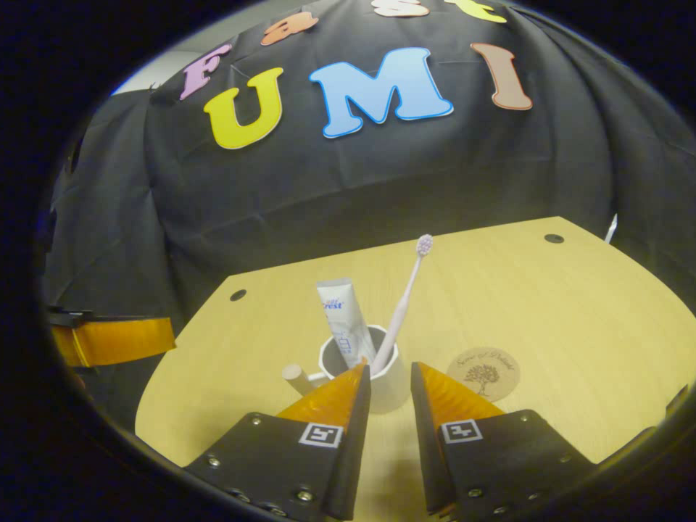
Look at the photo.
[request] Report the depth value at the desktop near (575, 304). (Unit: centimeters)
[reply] 23.4 cm
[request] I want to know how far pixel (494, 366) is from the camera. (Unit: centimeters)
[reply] 21.6 cm
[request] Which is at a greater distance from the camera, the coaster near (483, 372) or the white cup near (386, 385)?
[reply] the coaster
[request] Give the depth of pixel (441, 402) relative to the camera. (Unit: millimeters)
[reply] 85 mm
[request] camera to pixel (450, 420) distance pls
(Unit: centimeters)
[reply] 6.8 cm
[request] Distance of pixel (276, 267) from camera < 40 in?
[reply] yep
